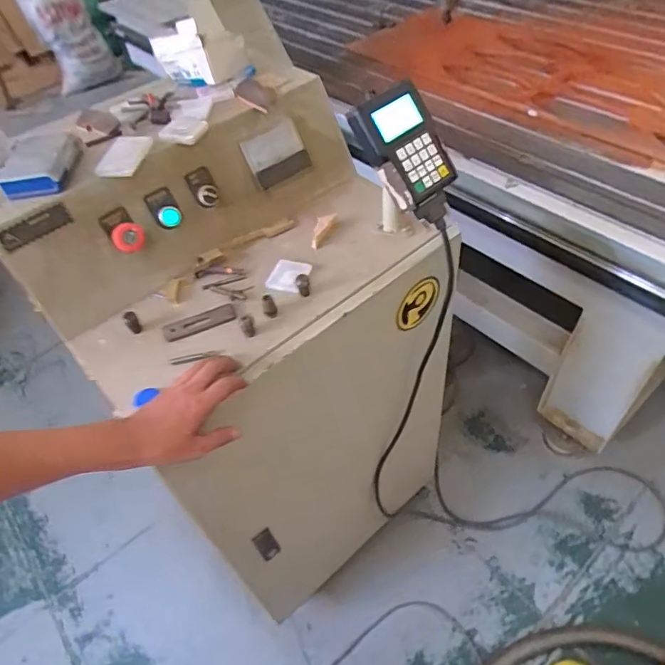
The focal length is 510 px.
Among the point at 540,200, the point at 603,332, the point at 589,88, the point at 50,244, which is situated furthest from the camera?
the point at 589,88

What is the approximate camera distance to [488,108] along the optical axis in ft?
4.642

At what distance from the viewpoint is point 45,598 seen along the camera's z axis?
4.571ft

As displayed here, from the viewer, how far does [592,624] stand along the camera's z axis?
1.233 meters

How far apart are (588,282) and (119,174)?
3.456 feet

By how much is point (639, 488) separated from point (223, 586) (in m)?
1.160

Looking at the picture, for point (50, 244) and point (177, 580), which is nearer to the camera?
point (50, 244)

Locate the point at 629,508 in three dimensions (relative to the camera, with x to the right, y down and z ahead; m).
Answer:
(0.810, 0.482, 1.400)

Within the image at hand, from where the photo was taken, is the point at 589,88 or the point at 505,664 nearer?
the point at 505,664

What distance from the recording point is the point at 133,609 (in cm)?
133.9

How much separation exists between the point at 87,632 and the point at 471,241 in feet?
4.683

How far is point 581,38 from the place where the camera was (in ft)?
5.806

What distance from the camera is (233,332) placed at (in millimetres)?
687

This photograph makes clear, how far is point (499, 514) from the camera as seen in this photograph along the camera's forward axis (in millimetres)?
1434

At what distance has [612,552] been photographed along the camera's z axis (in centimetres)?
133.7

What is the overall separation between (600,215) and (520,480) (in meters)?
0.795

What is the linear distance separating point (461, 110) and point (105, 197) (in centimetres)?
106.4

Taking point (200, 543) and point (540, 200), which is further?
point (200, 543)

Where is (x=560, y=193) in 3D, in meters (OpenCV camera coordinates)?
(0.514, -0.314, 1.154)

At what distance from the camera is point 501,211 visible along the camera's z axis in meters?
1.238

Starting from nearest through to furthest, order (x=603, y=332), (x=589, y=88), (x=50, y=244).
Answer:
(x=50, y=244), (x=603, y=332), (x=589, y=88)

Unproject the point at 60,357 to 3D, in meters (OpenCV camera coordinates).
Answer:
(-1.064, 0.099, 2.000)

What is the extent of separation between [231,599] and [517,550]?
0.756 m
